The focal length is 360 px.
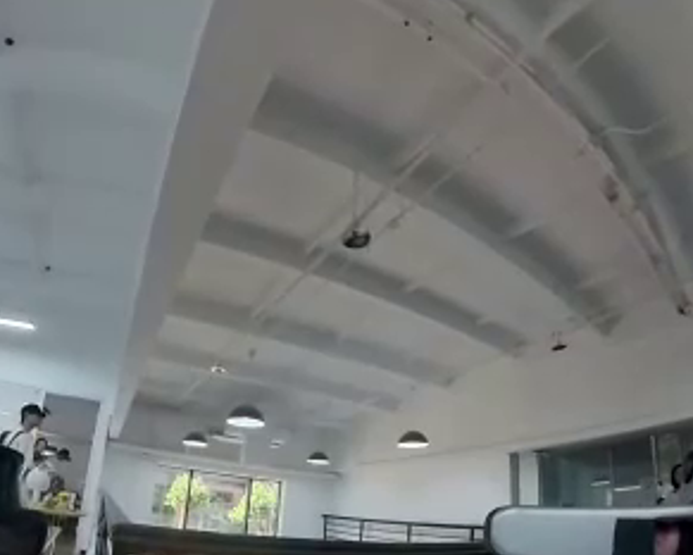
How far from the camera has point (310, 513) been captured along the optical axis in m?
5.670

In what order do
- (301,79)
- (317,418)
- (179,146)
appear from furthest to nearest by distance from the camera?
(317,418) > (301,79) > (179,146)

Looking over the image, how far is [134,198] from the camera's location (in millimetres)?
3041

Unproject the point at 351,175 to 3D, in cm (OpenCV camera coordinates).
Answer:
(6.1, -85.7, 327.8)

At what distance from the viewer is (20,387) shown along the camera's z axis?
3392 millimetres

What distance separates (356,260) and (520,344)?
3.367 meters

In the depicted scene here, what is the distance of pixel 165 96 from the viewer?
2391 mm

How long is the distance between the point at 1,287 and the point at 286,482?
5754 mm

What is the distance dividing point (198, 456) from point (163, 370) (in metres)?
1.606

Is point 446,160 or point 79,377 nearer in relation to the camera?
point 446,160

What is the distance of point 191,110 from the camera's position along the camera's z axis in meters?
1.022

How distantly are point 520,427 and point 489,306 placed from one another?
78.81 inches

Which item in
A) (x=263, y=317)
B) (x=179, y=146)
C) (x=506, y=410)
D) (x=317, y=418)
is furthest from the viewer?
(x=317, y=418)

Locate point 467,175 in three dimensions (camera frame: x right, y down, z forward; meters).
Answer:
(1.001, -0.846, 3.242)

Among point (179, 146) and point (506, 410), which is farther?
point (506, 410)

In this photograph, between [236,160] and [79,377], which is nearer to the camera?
[236,160]

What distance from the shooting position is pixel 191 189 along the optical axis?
1254mm

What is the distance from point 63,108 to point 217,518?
5.958m

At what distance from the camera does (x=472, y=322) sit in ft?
17.631

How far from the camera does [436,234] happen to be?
394.2cm

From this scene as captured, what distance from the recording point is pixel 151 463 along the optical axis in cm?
468.1

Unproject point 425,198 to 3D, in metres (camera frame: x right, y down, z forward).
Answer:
(0.649, -0.647, 3.266)

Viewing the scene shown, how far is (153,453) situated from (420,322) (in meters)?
4.651
